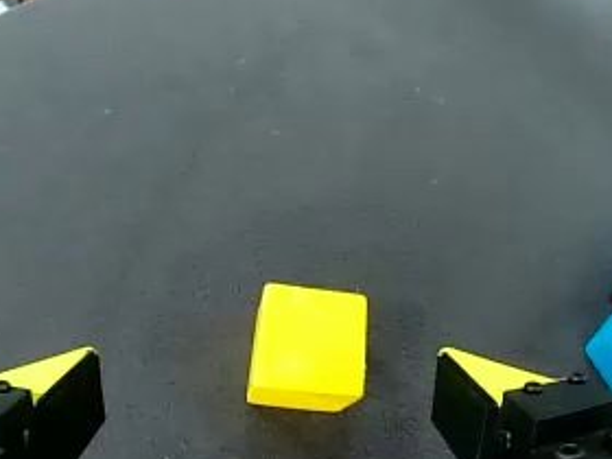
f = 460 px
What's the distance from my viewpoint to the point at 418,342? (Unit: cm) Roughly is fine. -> Roughly 16 centimeters from the viewpoint.
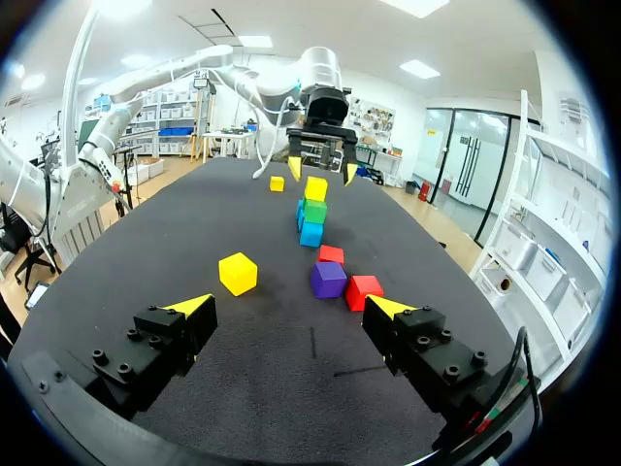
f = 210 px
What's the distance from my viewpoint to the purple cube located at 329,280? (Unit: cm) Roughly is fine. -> Roughly 21 centimeters from the viewpoint.
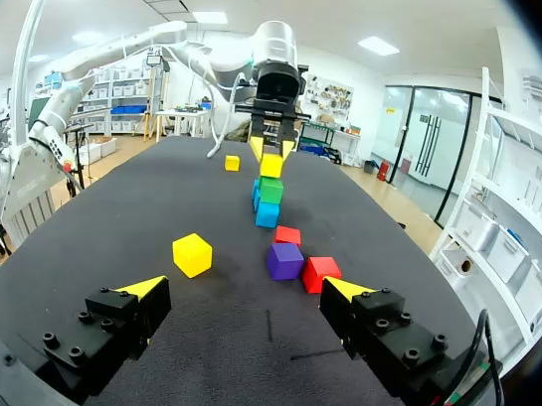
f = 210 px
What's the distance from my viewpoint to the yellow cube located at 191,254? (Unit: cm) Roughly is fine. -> Roughly 19 centimeters from the viewpoint.
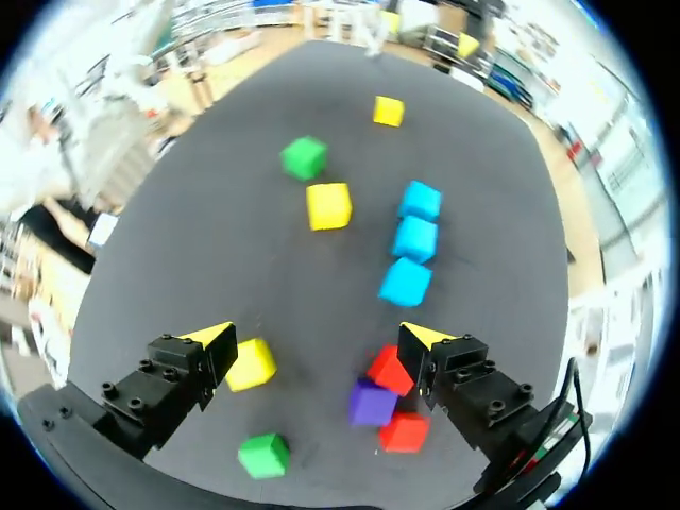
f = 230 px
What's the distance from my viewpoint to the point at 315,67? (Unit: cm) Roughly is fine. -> Roughly 34 centimeters from the viewpoint.
